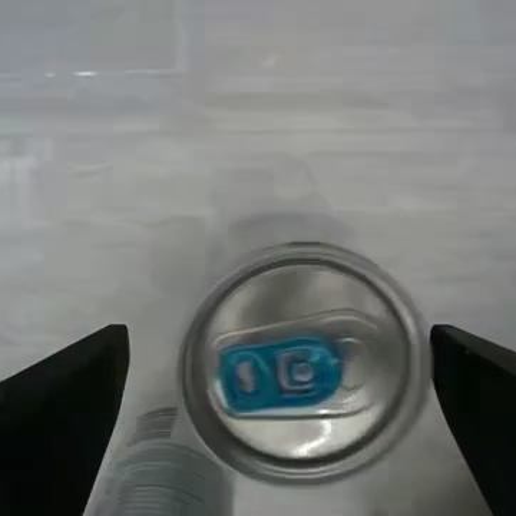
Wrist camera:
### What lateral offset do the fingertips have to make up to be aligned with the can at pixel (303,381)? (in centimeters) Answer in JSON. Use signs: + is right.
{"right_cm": 0.5}

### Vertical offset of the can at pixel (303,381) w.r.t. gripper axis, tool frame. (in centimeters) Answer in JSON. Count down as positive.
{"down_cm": 0.4}

